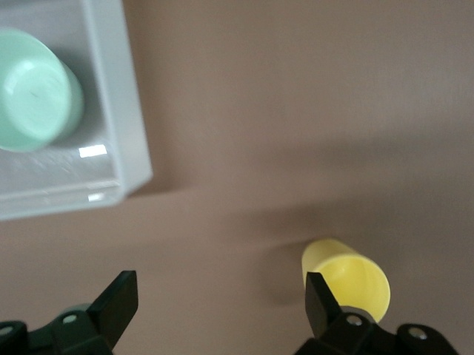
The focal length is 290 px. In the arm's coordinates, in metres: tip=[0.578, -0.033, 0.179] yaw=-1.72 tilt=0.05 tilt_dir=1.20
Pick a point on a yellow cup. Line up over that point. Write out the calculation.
Yellow cup: pixel (358, 284)
Spot straight below the gripper: (238, 221)
Offset right in the image: about 0.134 m
Offset up in the image: about -0.070 m
Image right, in the arm's axes = (cos(yaw), sin(yaw)) = (cos(-1.72), sin(-1.72)) = (-0.149, -0.989)
Image up, in the arm's axes = (-sin(yaw), cos(yaw)) = (0.989, -0.149)
Move = offset right * image right + offset up * image up = 0.134 * (-0.149, -0.989) + (-0.070) * (0.989, -0.149) = (-0.089, -0.122) m
Target = tip + move = (0.578, -0.033) + (-0.089, -0.122) = (0.489, -0.155) m
Distance to move = sqrt((-0.089)^2 + (-0.122)^2) = 0.151 m
Lined up before the move (within 0.02 m)? 0.151 >= 0.02, so no
